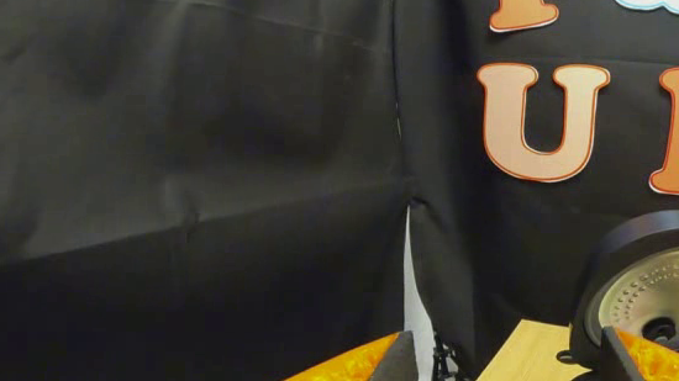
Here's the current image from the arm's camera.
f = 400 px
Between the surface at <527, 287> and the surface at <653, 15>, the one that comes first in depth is the surface at <653, 15>.
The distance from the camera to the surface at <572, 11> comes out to 63.8 cm.
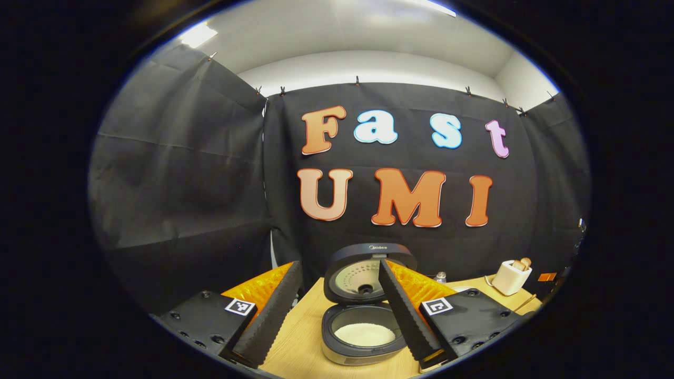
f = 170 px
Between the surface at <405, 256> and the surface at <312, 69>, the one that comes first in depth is the surface at <405, 256>.
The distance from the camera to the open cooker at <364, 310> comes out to 33.5 cm.
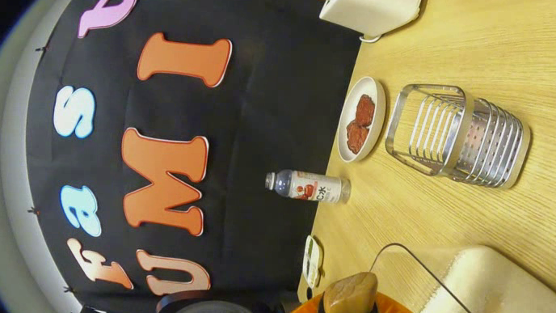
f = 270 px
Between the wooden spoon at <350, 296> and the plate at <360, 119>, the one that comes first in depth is the wooden spoon.
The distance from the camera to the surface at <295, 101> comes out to 76.8 cm.
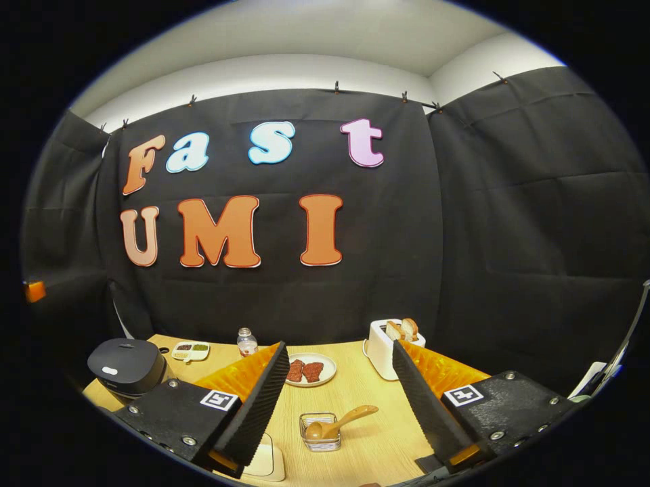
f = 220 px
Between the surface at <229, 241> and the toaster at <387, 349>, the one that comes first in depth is the toaster at <387, 349>.
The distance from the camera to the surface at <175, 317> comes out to 77.9 cm.
